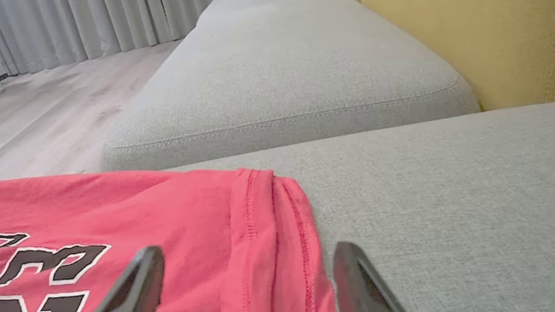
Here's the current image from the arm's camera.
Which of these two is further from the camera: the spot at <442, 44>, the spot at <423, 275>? When the spot at <442, 44> and the spot at <423, 275> are compared by camera distance, the farther is the spot at <442, 44>.
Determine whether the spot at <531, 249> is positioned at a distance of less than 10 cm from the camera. No.
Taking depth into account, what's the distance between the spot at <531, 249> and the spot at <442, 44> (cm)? distance from the spot at <531, 249> to the spot at <442, 44> is roughly 61.0 cm
